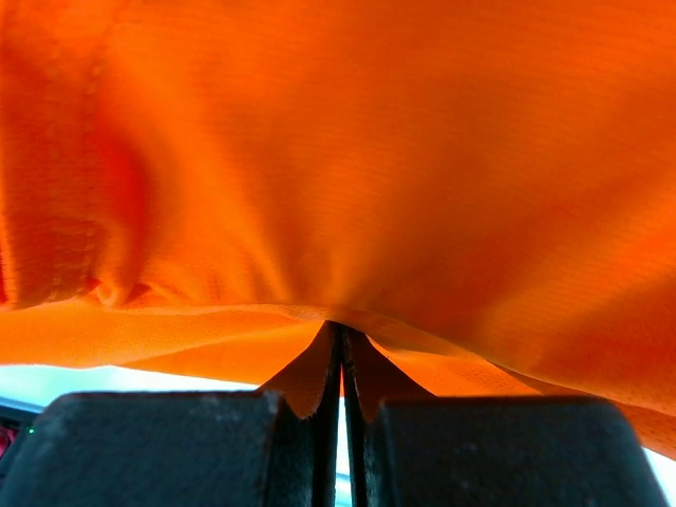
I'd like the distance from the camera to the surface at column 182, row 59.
7.6 centimetres
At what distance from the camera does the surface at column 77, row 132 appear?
8.6 centimetres
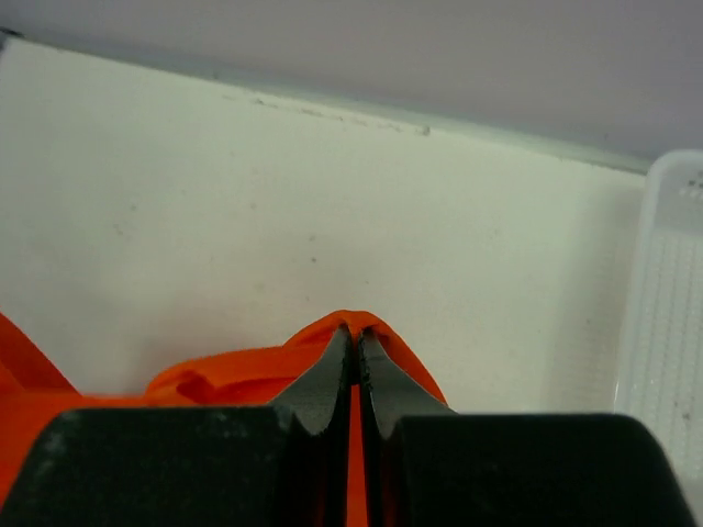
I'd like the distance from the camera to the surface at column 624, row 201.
50.7 centimetres
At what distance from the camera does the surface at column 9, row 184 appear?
59.2 centimetres
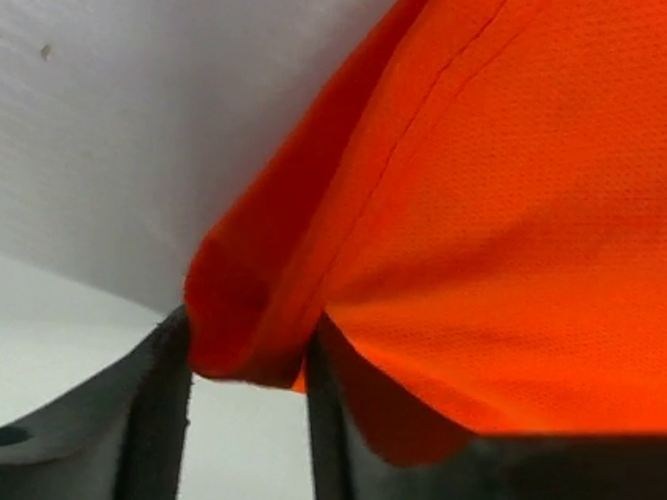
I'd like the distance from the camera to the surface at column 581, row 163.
11.2 centimetres
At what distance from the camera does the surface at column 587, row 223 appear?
12.2 centimetres
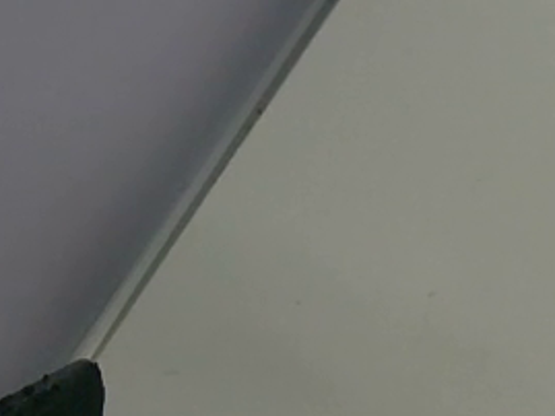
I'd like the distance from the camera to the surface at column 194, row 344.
53.1 centimetres
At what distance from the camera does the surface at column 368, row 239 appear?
54.8 centimetres
